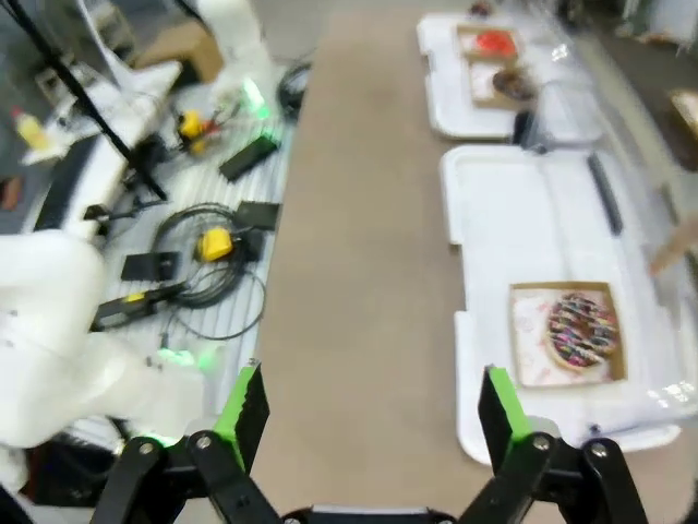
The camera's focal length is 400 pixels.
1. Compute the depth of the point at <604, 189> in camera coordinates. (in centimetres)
53.4 centimetres, roughly.
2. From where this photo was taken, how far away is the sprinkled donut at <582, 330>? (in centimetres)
Somewhere near 42.0 centimetres.
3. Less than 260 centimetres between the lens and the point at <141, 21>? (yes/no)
No
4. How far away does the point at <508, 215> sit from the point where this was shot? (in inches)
I'd estimate 21.5 inches.
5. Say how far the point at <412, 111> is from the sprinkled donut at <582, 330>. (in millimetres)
Approximately 480 millimetres.
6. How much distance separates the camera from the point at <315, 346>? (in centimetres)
Close to 50.4 centimetres.
